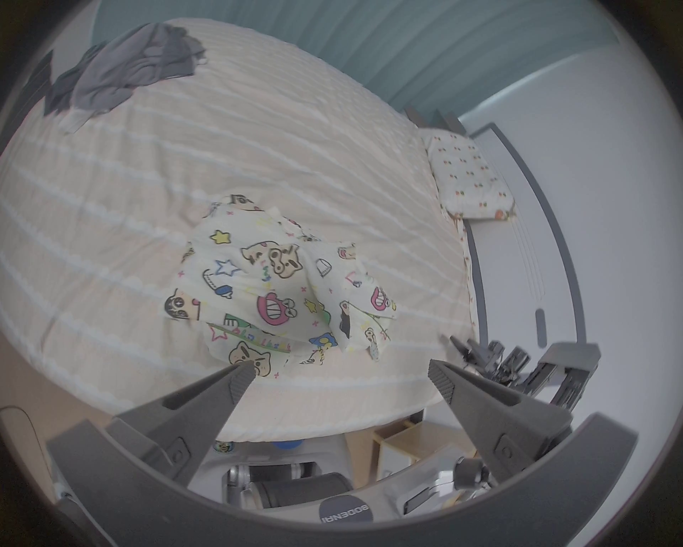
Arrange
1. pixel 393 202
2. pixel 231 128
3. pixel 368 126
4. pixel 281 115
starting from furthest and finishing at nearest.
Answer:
pixel 368 126 > pixel 393 202 > pixel 281 115 > pixel 231 128

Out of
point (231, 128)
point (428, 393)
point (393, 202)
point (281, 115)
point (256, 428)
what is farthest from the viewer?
point (393, 202)

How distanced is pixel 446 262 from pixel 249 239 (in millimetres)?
641

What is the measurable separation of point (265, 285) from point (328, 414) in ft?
0.753

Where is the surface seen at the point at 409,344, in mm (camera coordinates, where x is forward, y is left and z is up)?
(391, -157, -162)

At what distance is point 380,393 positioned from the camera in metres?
0.316

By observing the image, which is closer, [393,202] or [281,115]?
[281,115]

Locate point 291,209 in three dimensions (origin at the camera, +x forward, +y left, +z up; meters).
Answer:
(0.303, 0.085, 0.111)

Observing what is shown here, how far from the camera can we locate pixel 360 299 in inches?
11.65

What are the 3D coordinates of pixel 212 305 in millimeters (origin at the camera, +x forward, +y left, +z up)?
(161, 128, -32)

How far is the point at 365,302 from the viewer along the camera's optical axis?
30.1 centimetres

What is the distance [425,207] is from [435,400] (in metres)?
0.637

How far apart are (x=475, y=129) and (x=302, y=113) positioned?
4.314 ft

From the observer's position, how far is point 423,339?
0.425m

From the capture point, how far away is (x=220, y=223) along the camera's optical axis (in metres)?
0.192

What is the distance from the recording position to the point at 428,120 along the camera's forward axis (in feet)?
3.797

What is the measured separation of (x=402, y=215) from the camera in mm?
506

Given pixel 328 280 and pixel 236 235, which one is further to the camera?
pixel 328 280

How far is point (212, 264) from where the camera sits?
0.166 m

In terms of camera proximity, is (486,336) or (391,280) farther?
(486,336)

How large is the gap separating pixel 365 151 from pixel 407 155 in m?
0.302

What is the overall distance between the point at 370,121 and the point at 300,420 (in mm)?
908

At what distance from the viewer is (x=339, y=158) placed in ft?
1.360
